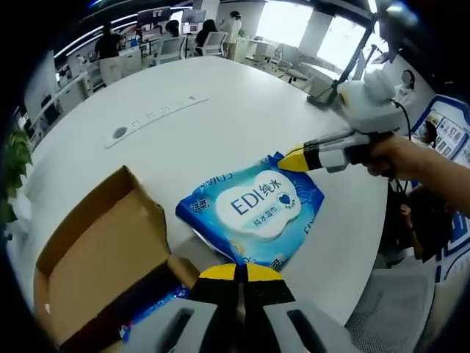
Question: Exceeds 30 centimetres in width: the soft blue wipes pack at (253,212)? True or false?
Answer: false

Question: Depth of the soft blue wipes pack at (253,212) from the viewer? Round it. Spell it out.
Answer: fifteen centimetres

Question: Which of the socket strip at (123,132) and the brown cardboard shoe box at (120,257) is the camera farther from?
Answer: the socket strip

